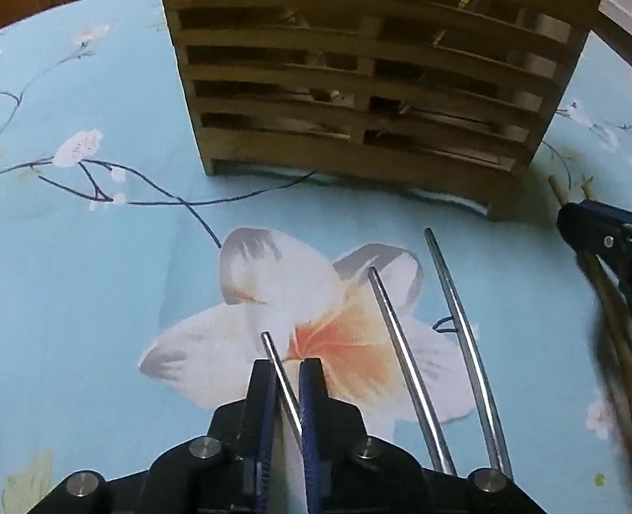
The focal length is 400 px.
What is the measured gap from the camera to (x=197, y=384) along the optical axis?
123mm

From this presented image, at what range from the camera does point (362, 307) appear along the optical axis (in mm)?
143

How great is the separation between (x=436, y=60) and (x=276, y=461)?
0.455 ft

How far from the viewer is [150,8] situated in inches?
12.41

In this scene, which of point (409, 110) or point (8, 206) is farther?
point (8, 206)

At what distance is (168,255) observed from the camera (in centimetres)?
15.1

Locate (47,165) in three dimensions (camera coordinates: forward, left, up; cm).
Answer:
(18.1, 14.5, 5.2)

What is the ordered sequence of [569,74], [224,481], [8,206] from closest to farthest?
[224,481]
[569,74]
[8,206]

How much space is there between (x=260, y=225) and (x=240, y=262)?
0.065ft

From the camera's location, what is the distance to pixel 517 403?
12.4 centimetres

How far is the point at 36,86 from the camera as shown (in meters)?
0.235

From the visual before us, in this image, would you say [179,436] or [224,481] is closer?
[224,481]

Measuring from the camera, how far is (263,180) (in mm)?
177

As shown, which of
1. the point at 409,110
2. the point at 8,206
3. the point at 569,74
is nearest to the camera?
the point at 569,74

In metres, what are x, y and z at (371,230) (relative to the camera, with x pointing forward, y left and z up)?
(0.164, -0.023, 0.011)

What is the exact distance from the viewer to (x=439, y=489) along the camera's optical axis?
0.071 m

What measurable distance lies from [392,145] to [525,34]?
7.0 centimetres

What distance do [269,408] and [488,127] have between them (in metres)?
0.127

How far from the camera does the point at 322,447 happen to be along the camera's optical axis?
84 millimetres

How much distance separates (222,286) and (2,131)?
0.211 m

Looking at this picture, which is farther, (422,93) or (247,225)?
(247,225)

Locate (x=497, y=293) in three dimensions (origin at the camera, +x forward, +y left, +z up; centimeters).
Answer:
(15.0, -7.3, -1.4)

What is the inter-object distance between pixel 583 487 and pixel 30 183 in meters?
0.287
